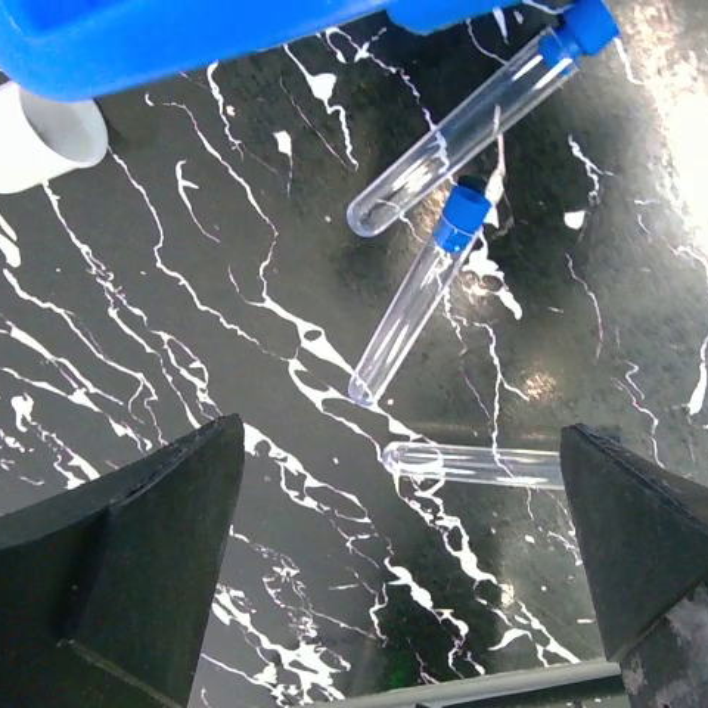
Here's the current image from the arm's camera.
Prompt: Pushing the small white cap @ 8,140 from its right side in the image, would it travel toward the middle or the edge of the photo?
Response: The edge.

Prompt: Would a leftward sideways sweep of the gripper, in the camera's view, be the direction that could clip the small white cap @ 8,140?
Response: Yes.

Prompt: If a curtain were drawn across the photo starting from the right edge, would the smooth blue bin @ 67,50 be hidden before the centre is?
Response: No.

